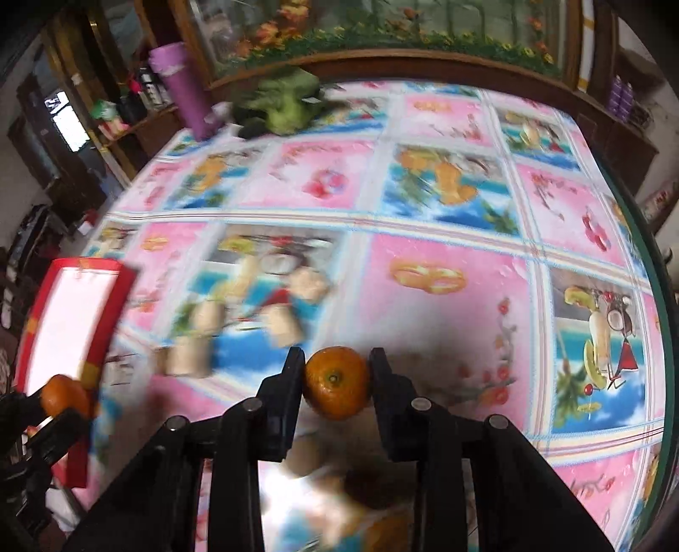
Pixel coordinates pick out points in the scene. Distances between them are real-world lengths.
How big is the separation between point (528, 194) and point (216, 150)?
1.396ft

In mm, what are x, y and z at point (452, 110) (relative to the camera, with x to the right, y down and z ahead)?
(167, -255, 288)

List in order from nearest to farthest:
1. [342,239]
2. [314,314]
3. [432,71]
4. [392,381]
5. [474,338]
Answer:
[392,381]
[474,338]
[314,314]
[342,239]
[432,71]

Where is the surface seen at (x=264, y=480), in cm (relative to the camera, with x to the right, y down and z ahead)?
(-4.2, 11.3, 11.8)

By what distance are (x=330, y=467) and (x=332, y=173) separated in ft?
0.812

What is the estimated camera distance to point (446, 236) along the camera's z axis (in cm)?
18.4

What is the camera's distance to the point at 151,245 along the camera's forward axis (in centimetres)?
24.8

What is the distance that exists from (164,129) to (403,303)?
5.270 ft

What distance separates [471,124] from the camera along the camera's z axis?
0.271 metres

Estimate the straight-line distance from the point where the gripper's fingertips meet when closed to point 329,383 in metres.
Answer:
0.028

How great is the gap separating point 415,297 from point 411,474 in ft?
0.358

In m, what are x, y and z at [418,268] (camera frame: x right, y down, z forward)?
(0.056, -0.012, 0.174)

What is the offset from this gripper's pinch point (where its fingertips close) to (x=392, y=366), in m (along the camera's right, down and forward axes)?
(0.031, 0.010, 0.016)

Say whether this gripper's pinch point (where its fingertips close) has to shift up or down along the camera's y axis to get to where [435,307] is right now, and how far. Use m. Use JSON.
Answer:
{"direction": "up", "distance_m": 0.023}

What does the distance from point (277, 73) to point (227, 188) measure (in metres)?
0.174

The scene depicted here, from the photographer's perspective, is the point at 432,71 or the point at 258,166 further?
the point at 432,71

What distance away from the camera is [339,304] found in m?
0.170

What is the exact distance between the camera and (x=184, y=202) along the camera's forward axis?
0.277 metres

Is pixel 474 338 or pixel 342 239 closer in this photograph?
pixel 474 338

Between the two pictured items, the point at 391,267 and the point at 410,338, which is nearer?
the point at 410,338

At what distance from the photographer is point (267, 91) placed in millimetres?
257

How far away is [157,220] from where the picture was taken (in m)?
0.273

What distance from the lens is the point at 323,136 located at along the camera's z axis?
0.295m

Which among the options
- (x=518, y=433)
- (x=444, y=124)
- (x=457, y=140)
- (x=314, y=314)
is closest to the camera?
(x=518, y=433)

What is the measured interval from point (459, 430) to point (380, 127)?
0.335 meters

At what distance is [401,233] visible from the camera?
192mm

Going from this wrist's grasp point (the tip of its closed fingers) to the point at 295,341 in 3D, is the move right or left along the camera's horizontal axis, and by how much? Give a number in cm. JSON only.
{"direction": "left", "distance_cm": 2.5}
